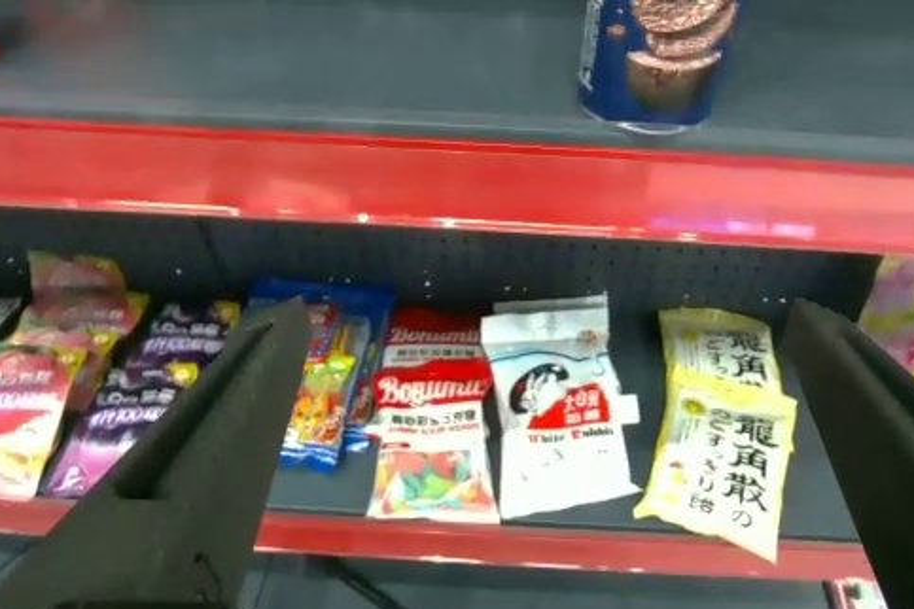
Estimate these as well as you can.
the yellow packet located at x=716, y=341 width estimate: 12.7 cm.
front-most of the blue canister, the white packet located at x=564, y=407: The blue canister.
